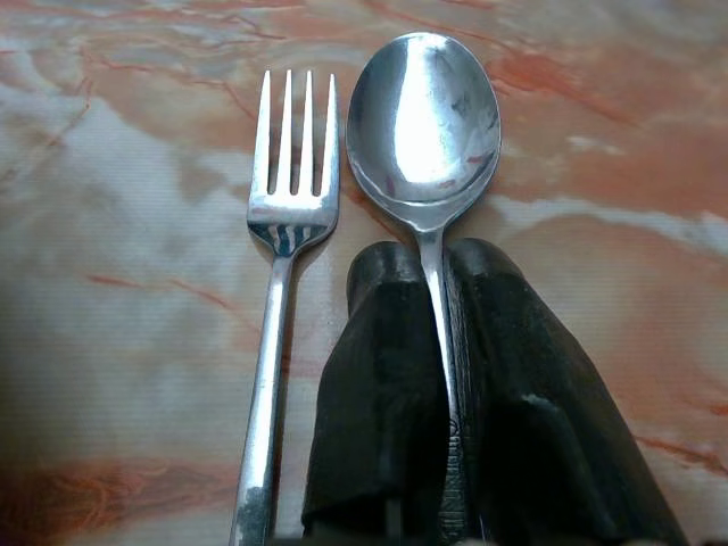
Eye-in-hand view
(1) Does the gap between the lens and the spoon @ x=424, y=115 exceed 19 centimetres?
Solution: No
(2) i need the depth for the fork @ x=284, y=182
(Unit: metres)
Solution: 0.13 metres, roughly.
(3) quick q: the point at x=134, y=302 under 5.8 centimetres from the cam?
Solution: No
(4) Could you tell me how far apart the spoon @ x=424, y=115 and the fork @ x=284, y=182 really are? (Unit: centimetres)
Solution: Around 4 centimetres, point to point.
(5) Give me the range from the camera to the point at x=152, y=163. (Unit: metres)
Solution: Close to 0.13 metres.
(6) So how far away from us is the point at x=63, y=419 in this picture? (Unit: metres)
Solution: Looks like 0.09 metres.
